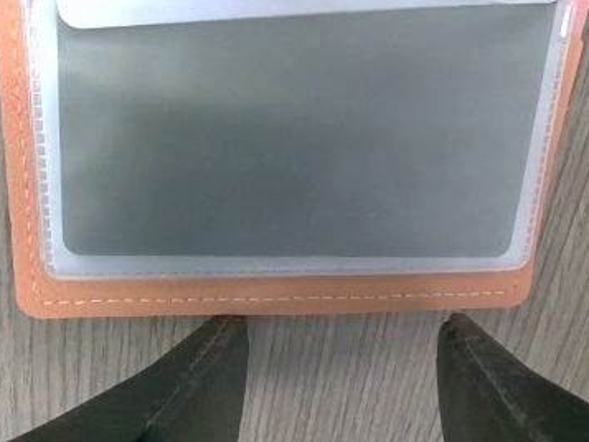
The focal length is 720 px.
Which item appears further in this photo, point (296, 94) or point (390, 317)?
point (390, 317)

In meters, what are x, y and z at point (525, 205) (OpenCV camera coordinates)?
(0.047, -0.003, 0.141)

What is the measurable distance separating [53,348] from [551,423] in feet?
0.332

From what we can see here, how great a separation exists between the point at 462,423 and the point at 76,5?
8.7 centimetres

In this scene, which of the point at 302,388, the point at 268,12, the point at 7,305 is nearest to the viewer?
the point at 268,12

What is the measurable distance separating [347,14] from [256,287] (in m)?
0.053

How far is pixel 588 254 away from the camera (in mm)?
162

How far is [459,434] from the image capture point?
0.112m

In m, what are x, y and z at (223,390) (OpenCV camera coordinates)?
(-0.011, 0.028, 0.119)

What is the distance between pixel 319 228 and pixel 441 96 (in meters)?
0.033

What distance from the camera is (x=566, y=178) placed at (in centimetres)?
15.2

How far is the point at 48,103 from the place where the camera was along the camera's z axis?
0.386ft

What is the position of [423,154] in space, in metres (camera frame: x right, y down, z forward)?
(0.024, -0.012, 0.132)

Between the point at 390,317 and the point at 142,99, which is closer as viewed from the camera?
the point at 142,99

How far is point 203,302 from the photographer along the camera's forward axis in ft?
0.450

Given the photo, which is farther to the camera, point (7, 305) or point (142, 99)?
point (7, 305)

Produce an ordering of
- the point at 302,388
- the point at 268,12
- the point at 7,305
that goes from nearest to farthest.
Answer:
the point at 268,12 → the point at 7,305 → the point at 302,388

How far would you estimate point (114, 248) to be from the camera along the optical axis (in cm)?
12.9

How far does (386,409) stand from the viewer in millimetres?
171

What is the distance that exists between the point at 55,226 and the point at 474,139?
77 millimetres

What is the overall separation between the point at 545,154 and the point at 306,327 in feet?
0.204

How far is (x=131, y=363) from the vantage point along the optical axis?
0.496 feet

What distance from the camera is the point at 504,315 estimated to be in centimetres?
16.5
